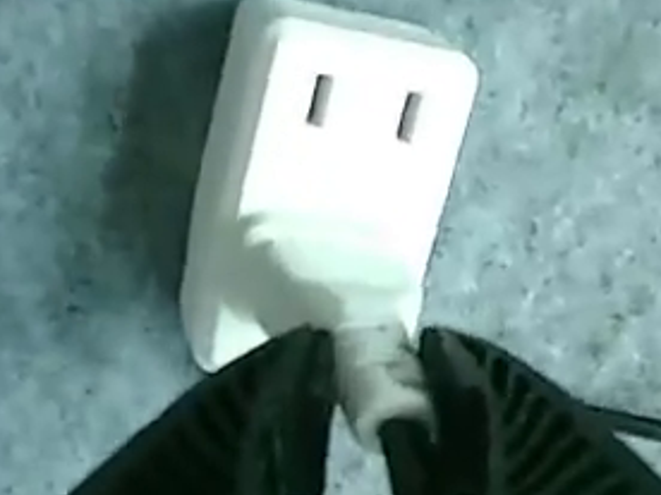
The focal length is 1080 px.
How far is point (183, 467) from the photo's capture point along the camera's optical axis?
102 millimetres

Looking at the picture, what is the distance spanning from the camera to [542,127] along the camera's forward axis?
117 millimetres

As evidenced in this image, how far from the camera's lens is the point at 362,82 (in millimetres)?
109

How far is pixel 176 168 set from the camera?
0.120 m

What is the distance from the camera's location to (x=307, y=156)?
111 millimetres

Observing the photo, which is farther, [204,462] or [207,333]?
[207,333]

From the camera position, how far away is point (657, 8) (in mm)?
111

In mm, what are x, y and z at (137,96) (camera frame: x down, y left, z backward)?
(-16, 20, -116)

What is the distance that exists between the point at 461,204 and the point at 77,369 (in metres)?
0.048

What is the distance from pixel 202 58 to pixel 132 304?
30mm

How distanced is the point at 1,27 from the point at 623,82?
65 mm

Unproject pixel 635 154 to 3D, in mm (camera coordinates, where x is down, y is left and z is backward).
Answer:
(-10, -34, -119)

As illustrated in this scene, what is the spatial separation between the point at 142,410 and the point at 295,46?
5.1 centimetres

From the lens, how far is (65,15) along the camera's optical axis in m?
0.112

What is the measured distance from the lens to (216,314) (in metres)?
0.122

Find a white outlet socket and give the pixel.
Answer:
[326, 178]
